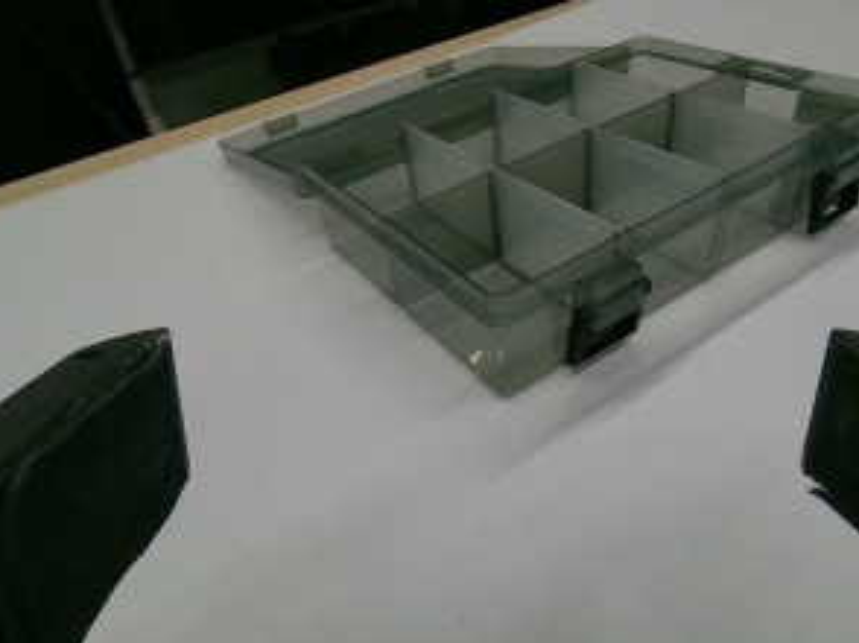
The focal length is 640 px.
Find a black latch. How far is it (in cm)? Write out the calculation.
Position in the image: (609, 296)
Edge pixels: (571, 329), (649, 283)
Size in the image = √((649 − 571)² + (329 − 283)²) = 91 px
Physical size ≈ 2.7 cm
Depth = focal length × physical size / size in the image = 640 × 2.7 / 91 = 19.0 cm
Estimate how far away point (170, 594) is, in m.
0.16
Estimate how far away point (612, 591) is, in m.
0.15
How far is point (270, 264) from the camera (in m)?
0.28
